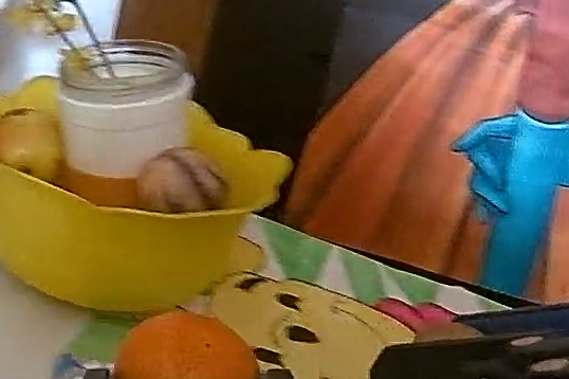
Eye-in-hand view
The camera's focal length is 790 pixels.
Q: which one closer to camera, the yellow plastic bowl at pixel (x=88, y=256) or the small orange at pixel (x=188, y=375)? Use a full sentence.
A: Between the yellow plastic bowl at pixel (x=88, y=256) and the small orange at pixel (x=188, y=375), the lens is nearest to the small orange.
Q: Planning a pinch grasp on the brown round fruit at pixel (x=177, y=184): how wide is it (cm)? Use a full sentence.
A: In reality, the brown round fruit at pixel (x=177, y=184) is 5.0 cm wide.
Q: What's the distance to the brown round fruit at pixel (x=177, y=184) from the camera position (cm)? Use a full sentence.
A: The brown round fruit at pixel (x=177, y=184) appears at a camera distance of 44.4 cm.
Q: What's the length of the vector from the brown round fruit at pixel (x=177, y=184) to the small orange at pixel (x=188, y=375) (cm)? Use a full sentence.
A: The segment joining the brown round fruit at pixel (x=177, y=184) and the small orange at pixel (x=188, y=375) has a length of 29.7 cm.
